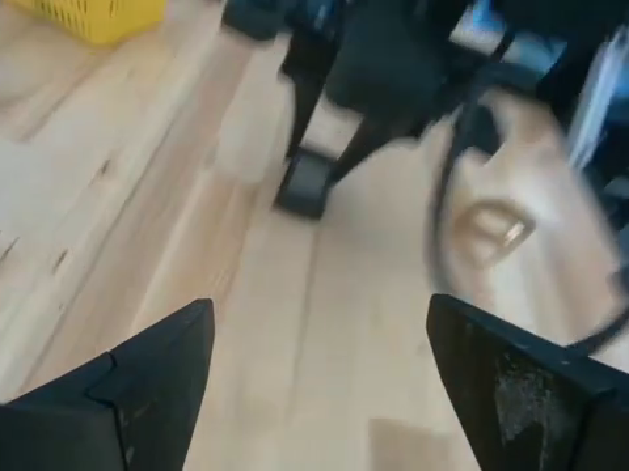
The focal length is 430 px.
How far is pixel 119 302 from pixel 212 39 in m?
0.309

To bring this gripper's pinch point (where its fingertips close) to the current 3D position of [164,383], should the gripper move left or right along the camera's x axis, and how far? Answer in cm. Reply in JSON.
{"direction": "left", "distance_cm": 2.9}

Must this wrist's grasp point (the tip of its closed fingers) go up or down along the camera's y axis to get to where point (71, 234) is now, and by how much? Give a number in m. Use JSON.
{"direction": "up", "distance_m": 0.020}

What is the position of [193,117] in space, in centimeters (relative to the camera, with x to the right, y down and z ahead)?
(-9.7, -9.5, 33.5)

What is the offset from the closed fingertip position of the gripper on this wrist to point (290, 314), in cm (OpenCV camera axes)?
(-1.7, 2.6, 13.7)

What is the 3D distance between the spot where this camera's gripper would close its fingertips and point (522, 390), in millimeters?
49

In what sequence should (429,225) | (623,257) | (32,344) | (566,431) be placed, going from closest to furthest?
1. (566,431)
2. (32,344)
3. (429,225)
4. (623,257)

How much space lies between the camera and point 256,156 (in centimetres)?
32.7

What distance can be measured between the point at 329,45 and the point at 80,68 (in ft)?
0.715

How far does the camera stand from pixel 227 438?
0.635 ft

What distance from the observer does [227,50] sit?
416 mm

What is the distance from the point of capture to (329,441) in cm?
20.8

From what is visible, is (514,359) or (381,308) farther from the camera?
(381,308)

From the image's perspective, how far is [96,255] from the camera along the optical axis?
0.231 meters

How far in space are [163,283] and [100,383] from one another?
0.182 m

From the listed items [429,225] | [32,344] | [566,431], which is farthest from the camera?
[429,225]

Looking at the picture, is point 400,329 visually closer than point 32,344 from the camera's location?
No

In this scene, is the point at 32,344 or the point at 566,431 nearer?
the point at 566,431

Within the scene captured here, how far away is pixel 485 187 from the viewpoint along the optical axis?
39.9 cm

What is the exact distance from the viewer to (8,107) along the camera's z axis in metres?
0.280

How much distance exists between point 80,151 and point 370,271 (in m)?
0.211

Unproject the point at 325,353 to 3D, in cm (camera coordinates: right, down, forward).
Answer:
(0.6, 6.6, 23.8)

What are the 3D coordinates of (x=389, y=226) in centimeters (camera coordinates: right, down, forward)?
(5.6, -0.6, 32.4)

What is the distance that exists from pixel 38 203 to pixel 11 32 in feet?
0.648

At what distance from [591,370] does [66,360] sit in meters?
0.206

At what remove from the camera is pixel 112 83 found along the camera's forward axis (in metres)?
0.331

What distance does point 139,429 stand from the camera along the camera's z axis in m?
0.062
